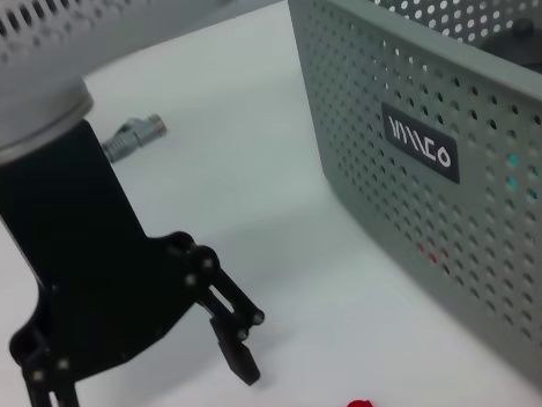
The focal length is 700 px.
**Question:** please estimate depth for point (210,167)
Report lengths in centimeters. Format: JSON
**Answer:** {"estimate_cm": 53.0}

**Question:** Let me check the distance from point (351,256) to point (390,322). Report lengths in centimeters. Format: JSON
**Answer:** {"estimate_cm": 5.7}

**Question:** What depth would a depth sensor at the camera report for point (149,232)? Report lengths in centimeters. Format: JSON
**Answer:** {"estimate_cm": 47.8}

